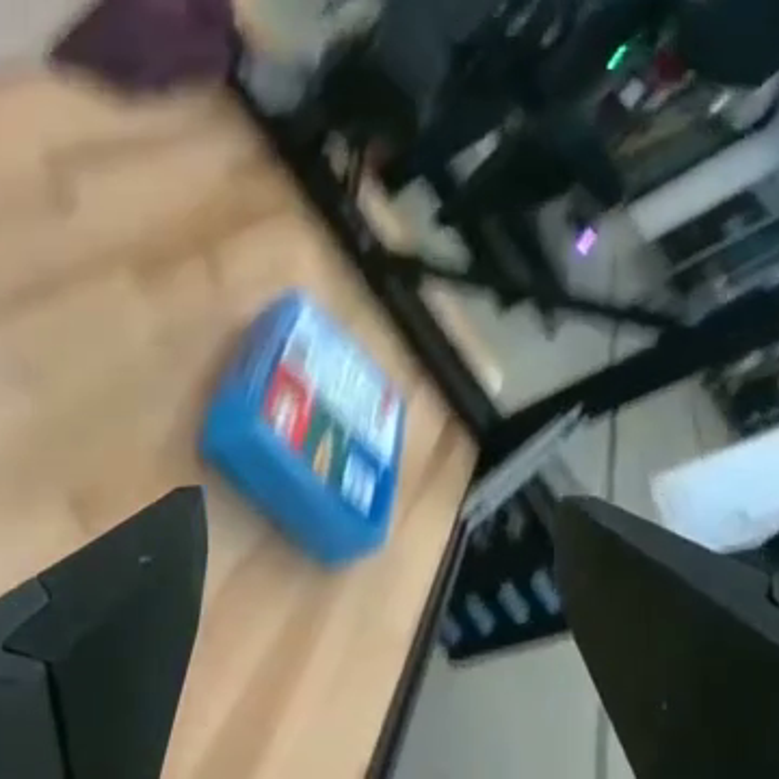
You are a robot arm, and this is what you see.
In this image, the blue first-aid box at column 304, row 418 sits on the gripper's left.
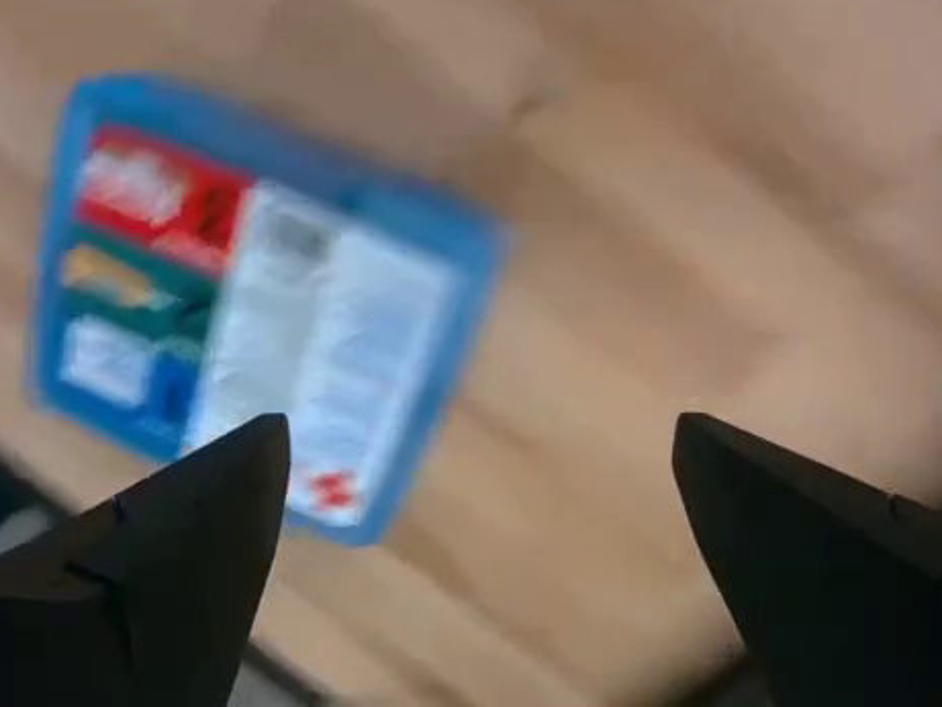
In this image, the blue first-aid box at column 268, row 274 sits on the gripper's left.
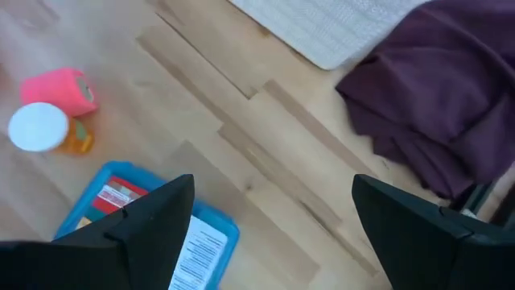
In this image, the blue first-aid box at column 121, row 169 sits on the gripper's left.
